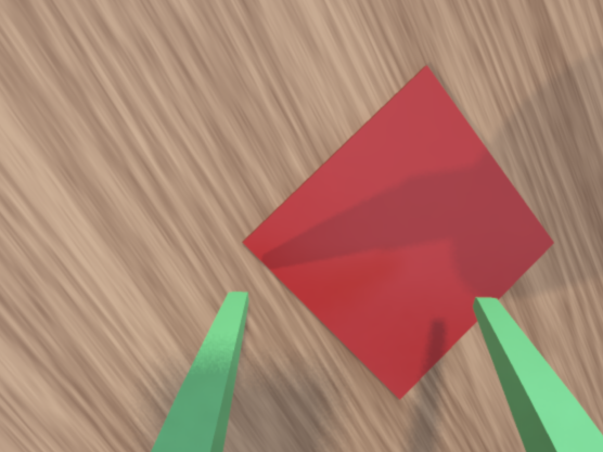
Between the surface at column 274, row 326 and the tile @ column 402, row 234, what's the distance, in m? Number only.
0.062
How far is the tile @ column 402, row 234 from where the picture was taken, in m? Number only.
0.166
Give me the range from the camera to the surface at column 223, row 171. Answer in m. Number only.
0.150
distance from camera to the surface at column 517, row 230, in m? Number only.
0.178
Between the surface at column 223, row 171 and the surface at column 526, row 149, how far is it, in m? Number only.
0.125
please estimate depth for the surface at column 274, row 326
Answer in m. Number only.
0.162
